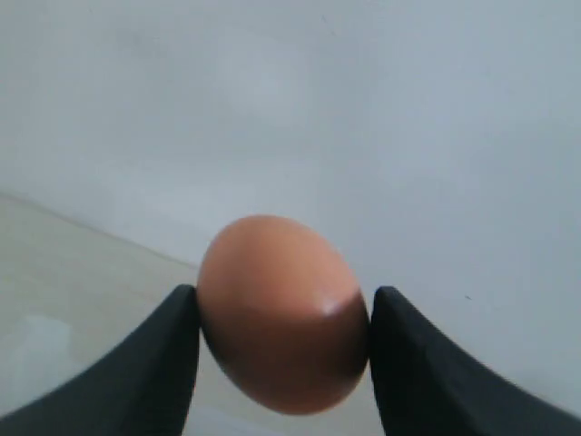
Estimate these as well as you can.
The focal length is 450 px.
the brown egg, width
3.8 centimeters.
